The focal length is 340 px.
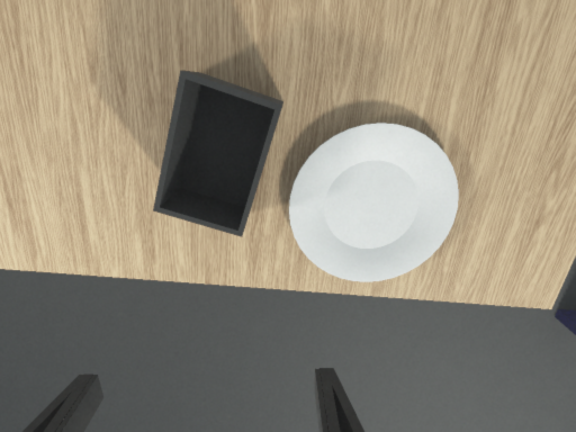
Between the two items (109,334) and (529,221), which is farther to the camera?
(109,334)

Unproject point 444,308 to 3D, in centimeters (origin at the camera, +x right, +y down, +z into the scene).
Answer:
(58.3, 34.5, 125.0)

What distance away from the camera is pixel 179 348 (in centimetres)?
131.7

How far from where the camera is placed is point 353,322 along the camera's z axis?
4.174ft

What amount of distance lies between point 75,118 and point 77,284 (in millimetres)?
1013

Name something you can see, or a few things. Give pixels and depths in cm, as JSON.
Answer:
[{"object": "plate", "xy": [374, 203], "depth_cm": 44.2}, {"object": "bin", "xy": [215, 152], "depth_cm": 41.9}]

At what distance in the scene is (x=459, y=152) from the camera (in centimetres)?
42.2

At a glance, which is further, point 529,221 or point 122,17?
point 529,221

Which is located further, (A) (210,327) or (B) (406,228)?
(A) (210,327)

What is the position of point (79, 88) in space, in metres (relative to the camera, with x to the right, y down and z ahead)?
(-0.244, -0.149, 0.394)

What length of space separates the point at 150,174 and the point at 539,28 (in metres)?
0.484

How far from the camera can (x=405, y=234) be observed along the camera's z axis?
45.8 cm

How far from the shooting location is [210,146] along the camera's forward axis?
1.365 feet

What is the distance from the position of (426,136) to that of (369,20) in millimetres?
145

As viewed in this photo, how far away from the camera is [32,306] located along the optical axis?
4.083 feet

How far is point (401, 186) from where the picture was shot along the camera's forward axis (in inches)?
17.08

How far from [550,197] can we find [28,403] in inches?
75.86

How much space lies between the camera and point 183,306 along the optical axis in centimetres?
124.5
